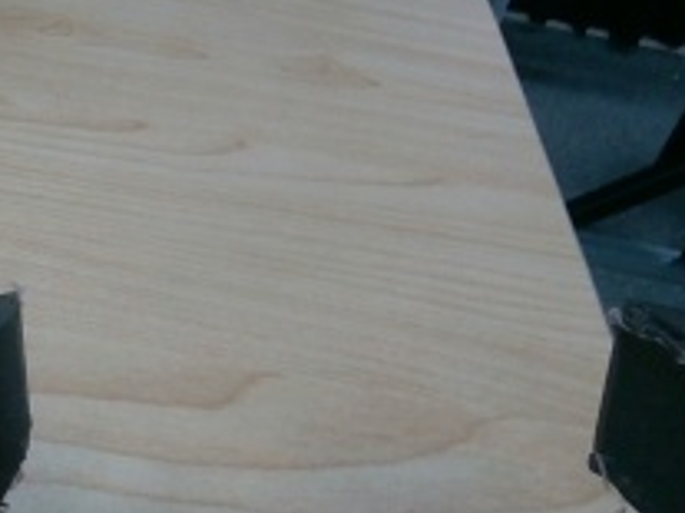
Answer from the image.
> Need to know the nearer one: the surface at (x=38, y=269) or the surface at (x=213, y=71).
The surface at (x=38, y=269)
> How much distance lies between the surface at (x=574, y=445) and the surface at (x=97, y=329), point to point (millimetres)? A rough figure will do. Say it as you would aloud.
One hundred thirteen millimetres
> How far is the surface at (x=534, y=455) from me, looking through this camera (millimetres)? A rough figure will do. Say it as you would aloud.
One hundred sixty-six millimetres
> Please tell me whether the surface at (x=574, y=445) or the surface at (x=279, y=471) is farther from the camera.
The surface at (x=574, y=445)
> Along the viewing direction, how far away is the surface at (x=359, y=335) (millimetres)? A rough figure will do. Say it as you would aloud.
One hundred eighty-one millimetres
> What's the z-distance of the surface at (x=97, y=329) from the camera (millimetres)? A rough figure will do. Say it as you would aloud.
One hundred sixty millimetres
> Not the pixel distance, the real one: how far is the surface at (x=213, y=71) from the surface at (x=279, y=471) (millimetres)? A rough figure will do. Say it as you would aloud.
One hundred seventy-three millimetres
